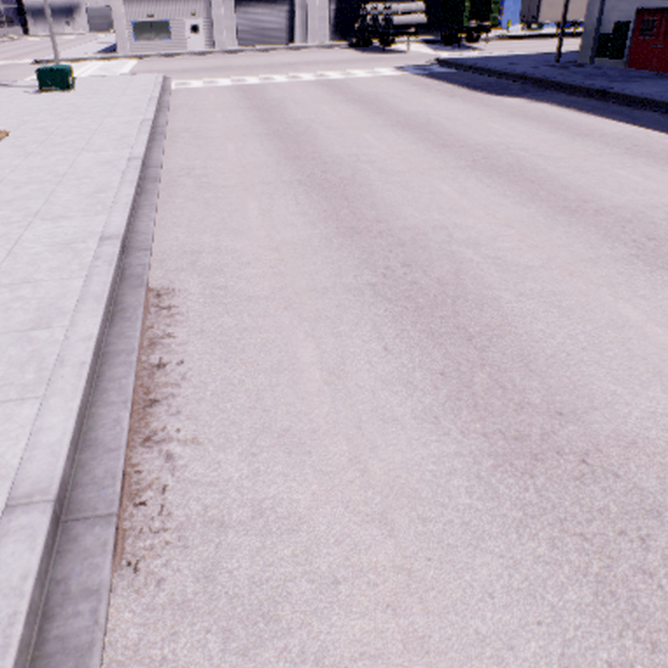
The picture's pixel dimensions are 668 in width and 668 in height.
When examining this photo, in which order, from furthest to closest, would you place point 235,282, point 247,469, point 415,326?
point 235,282
point 415,326
point 247,469

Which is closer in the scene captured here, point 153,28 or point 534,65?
point 534,65

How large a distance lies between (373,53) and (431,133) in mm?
27416

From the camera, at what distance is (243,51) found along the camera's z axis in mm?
42673

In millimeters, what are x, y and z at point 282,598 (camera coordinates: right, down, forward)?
(-342, 1613, 3674)

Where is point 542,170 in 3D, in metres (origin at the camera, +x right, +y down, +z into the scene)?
(4.31, -3.46, 11.81)

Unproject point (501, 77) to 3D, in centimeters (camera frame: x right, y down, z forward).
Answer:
(735, -1146, 2450)

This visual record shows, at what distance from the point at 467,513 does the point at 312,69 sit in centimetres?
3083

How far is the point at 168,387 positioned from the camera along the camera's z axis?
17.8 feet

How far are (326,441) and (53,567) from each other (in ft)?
7.20

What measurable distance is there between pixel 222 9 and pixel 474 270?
147 ft

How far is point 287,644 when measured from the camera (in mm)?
3446

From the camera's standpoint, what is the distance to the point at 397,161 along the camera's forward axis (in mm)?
12580

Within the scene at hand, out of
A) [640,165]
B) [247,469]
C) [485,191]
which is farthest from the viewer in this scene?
[640,165]

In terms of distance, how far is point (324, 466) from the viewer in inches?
182

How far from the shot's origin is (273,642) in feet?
11.3

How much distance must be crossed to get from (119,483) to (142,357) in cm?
182

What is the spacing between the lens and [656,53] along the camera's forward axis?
75.3ft

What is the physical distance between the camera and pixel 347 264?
784 centimetres

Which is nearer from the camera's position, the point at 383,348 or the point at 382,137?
the point at 383,348

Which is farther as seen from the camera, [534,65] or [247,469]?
[534,65]

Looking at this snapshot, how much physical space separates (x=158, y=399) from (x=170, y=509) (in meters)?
1.34

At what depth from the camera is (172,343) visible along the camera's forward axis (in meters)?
6.08
